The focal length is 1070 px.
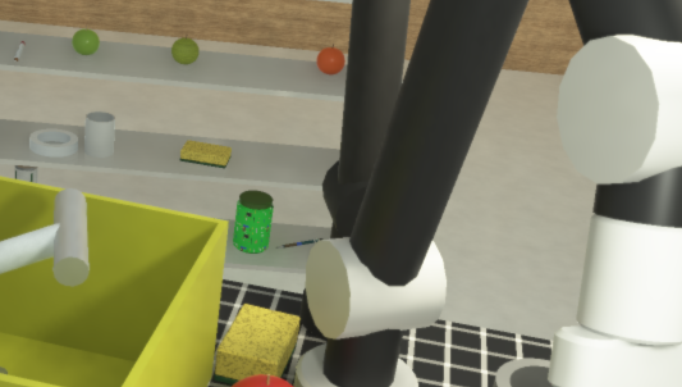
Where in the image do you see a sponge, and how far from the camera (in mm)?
(256, 345), 1026 mm

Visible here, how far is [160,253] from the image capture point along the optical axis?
0.977 m

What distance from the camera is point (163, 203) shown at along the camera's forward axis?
2746 millimetres

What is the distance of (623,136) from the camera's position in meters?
0.646

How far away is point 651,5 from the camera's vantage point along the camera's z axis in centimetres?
65.6

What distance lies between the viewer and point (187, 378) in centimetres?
90.5

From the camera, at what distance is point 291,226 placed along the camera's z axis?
8.874ft

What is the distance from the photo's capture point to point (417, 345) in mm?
1143

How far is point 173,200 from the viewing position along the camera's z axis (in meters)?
2.769

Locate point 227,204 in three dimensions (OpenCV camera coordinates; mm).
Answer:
(-300, 29, 2795)
